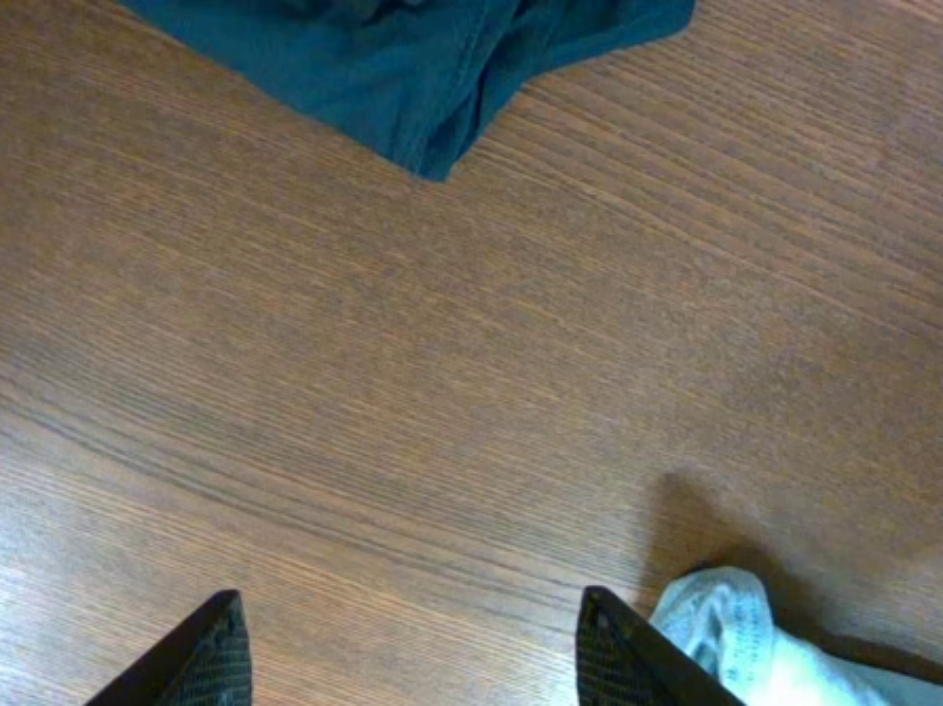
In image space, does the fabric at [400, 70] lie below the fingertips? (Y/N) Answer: N
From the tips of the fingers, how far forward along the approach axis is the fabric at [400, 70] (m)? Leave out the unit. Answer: 0.165
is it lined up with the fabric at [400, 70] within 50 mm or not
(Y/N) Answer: N
